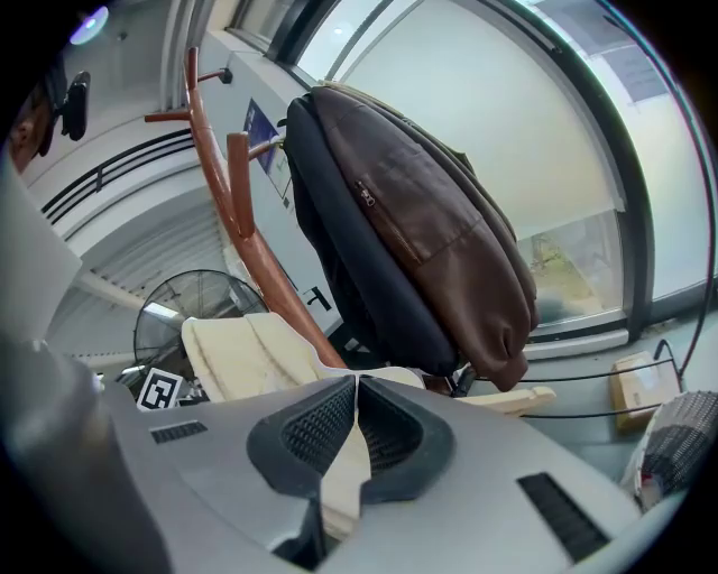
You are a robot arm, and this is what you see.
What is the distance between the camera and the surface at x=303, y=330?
16.0 cm.
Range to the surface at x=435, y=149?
22.0 cm.
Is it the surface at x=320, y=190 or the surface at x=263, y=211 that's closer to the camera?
The surface at x=320, y=190.
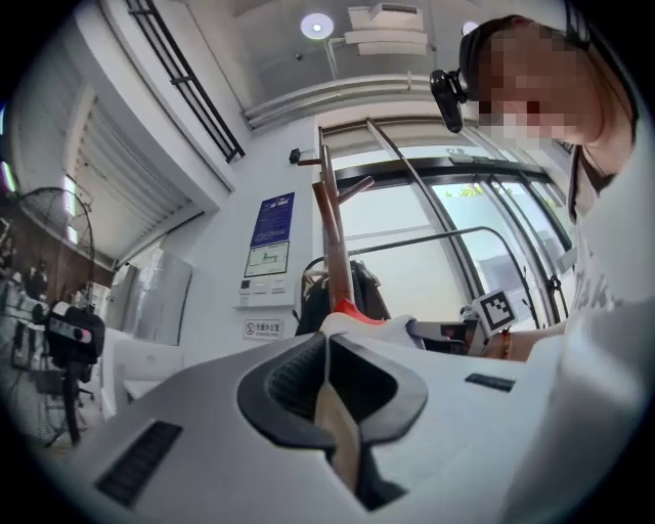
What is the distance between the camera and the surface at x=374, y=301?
39.9 cm.
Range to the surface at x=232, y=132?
187.8 cm.
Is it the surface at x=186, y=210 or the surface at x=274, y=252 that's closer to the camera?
The surface at x=274, y=252.
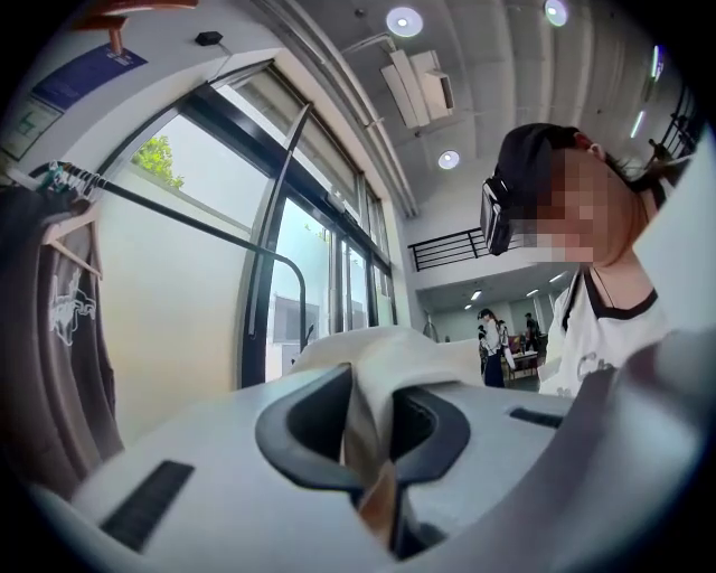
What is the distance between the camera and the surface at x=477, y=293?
463.3 cm.
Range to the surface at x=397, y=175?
367.2 cm.
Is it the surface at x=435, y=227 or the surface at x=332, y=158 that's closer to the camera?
The surface at x=332, y=158.
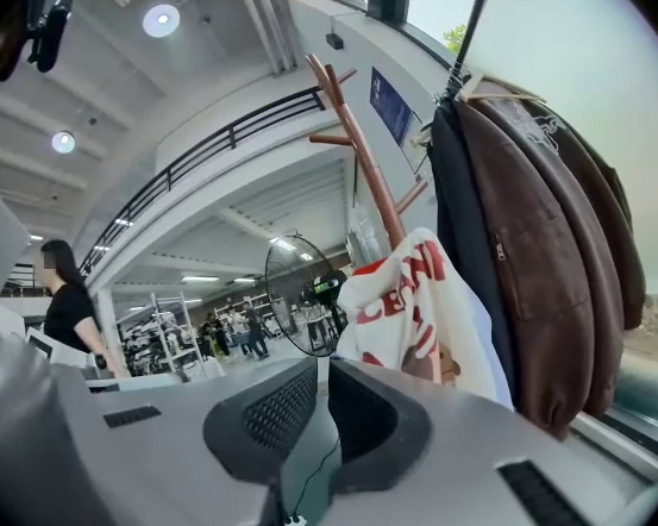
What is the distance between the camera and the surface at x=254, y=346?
420.6 cm.
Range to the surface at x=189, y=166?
212.6 cm.
